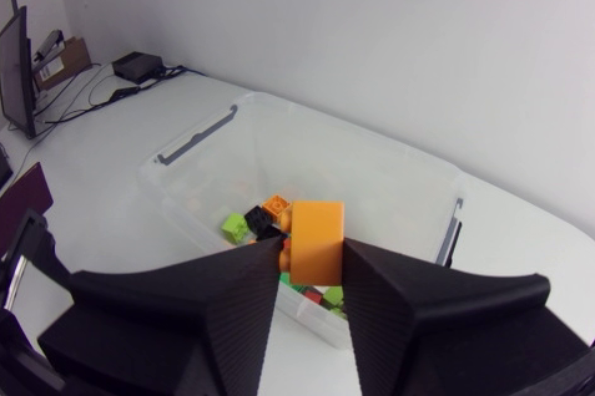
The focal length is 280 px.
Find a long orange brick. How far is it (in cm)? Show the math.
Location: (316, 239)
Opposite edges: (311, 201), (311, 284)
Apparent size = 284 − 201 = 83 px
Actual size ≈ 3.1 cm
Depth = focal length × actual size ÷ apparent size = 280 × 3.1 ÷ 83 = 10.5 cm
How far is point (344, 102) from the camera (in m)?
0.596
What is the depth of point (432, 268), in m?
0.062
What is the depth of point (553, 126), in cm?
35.4
